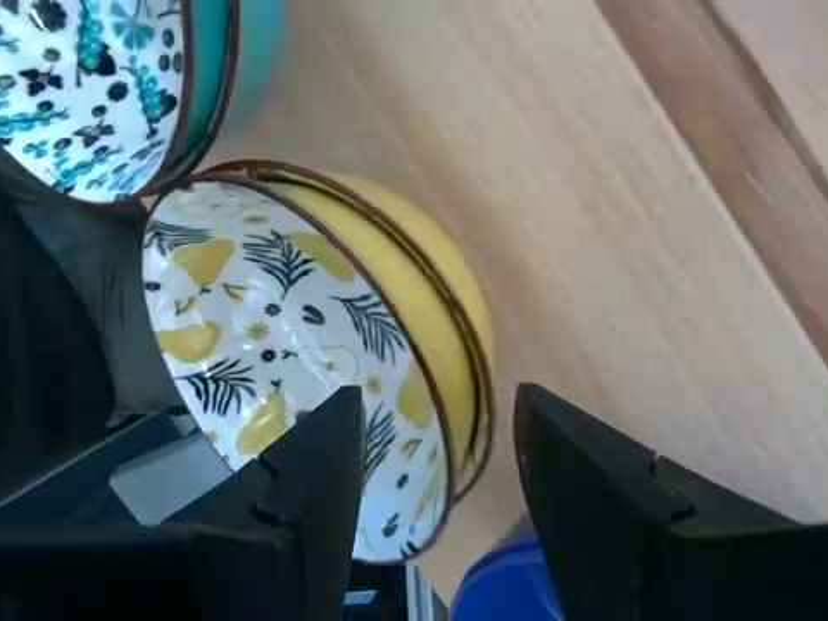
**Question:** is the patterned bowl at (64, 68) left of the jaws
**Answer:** yep

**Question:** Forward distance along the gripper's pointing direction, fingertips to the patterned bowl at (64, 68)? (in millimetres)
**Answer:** 108 mm

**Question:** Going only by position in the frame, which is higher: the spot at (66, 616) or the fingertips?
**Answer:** the fingertips

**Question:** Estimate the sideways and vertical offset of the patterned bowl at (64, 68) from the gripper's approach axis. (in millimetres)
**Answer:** left by 121 mm, up by 68 mm

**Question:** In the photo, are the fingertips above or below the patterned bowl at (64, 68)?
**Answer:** below

